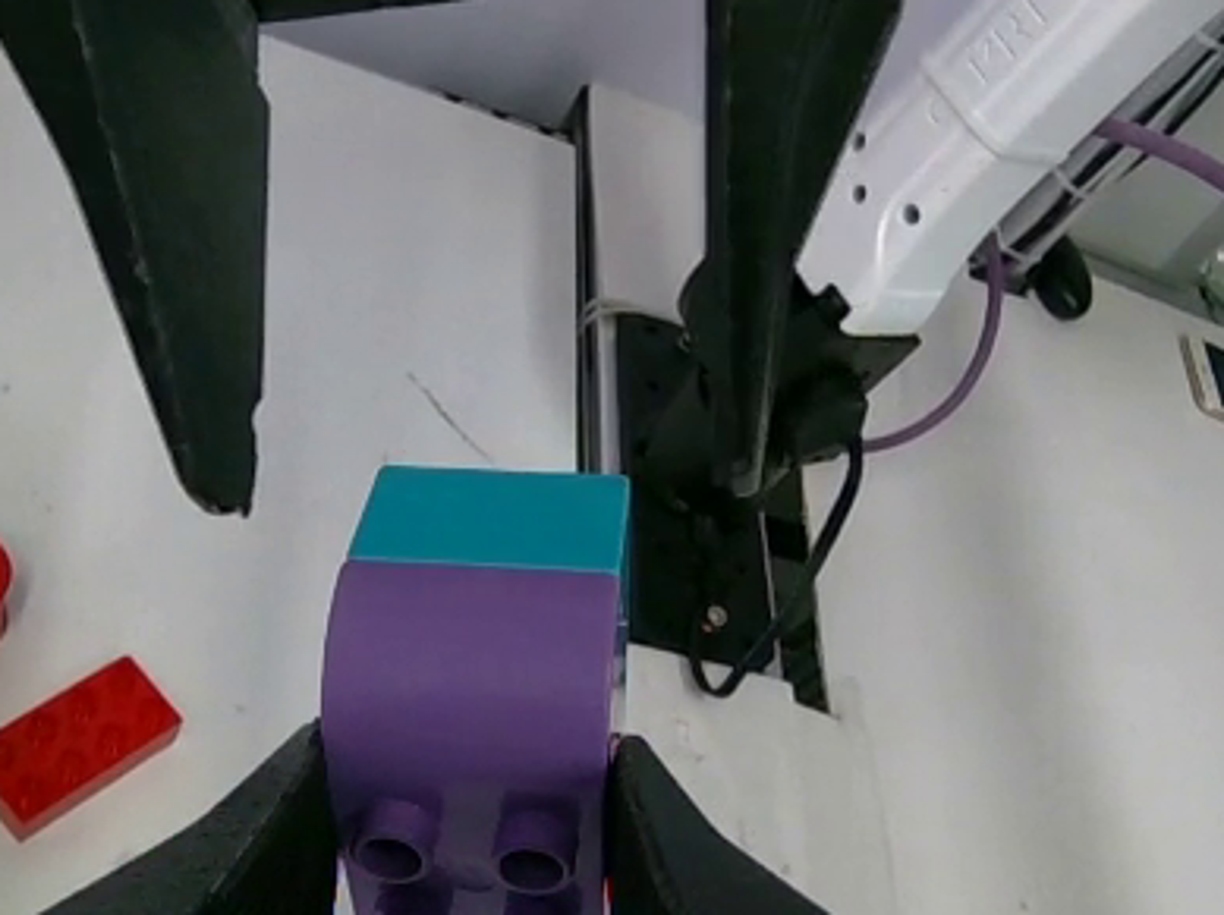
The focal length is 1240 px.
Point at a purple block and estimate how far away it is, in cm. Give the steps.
Location: (467, 677)
Endpoints: (329, 760), (606, 773)
Apparent span = sqrt((606 - 329)^2 + (773 - 760)^2) = 277 px
Actual span ≈ 3.0 cm
Depth = focal length * actual span / apparent span = 1240 * 3.0 / 277 = 13.4 cm
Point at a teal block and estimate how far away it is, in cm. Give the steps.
Location: (486, 520)
Endpoints: (365, 512), (626, 525)
Apparent span = sqrt((626 - 365)^2 + (525 - 512)^2) = 261 px
Actual span ≈ 3.1 cm
Depth = focal length * actual span / apparent span = 1240 * 3.1 / 261 = 14.7 cm
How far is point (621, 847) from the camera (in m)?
0.12
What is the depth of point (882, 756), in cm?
57.7
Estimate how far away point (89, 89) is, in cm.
12.6
